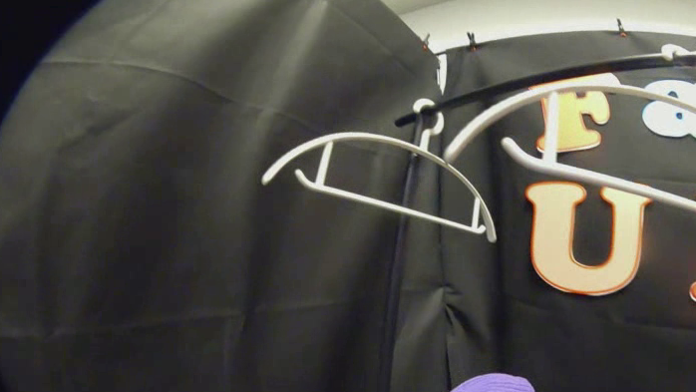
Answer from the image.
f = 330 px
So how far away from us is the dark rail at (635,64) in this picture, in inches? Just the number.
7.5
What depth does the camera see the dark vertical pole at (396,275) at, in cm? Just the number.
41.8
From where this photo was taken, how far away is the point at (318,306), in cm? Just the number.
59.7
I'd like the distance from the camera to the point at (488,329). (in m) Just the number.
0.745
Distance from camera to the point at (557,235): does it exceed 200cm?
no
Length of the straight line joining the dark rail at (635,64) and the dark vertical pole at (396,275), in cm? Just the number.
41.4
